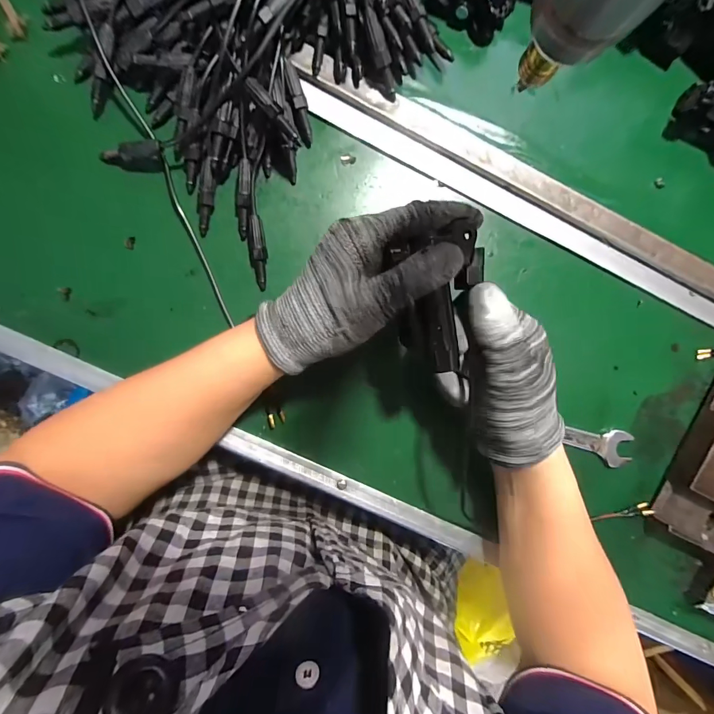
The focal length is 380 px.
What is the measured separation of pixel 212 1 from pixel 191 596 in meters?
0.344

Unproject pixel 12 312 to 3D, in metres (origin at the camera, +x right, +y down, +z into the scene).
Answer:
(-0.262, -0.034, 0.287)

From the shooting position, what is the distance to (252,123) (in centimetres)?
27.1

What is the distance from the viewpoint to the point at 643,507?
0.326m

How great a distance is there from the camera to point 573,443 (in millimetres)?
319

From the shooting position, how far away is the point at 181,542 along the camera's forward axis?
21.7cm

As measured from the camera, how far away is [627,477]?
32.7 centimetres

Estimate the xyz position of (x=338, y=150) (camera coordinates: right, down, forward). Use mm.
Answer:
(-15, -163, 297)

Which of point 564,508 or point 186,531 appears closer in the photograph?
point 186,531

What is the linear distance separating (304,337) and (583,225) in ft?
0.823

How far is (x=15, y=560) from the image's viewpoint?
0.623 ft

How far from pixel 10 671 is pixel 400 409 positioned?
0.251 meters

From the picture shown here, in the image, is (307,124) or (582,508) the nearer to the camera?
(582,508)

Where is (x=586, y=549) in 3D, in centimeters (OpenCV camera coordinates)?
(15.7, 13.1, 25.8)

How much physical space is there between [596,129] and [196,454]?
1.321 ft

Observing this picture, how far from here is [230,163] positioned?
28.3 cm

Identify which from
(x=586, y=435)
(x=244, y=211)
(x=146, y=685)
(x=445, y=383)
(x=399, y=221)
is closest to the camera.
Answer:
(x=146, y=685)

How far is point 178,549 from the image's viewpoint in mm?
213

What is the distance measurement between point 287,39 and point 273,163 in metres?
0.087

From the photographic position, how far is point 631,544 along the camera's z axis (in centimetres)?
32.8

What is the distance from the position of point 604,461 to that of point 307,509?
0.267m

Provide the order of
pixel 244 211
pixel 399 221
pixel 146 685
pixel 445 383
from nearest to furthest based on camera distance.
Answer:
1. pixel 146 685
2. pixel 399 221
3. pixel 445 383
4. pixel 244 211

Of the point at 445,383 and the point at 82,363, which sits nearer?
the point at 445,383
